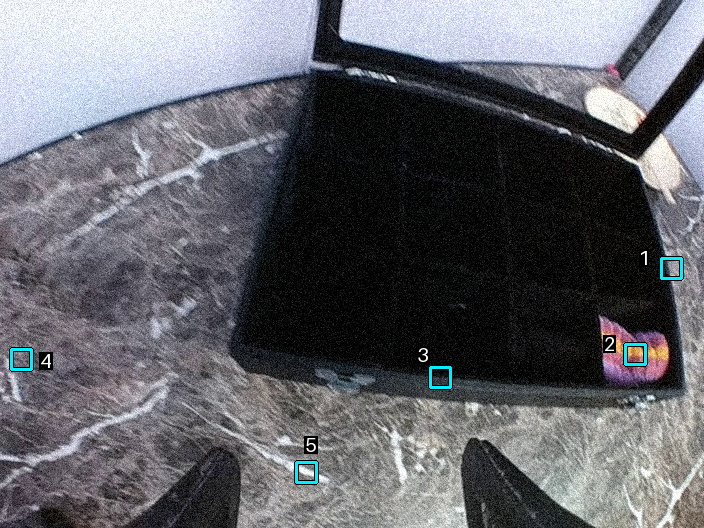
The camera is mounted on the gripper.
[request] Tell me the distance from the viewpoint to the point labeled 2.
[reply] 24.5 cm or so.
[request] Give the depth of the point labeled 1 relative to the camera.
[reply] Somewhere near 35.6 cm.
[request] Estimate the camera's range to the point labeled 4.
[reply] 23.1 cm.
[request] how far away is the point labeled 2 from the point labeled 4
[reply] Roughly 51.5 cm.
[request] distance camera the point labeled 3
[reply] Somewhere near 19.8 cm.
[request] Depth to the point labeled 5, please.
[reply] Around 23.4 cm.
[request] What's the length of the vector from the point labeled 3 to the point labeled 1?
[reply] Just about 40.3 cm.
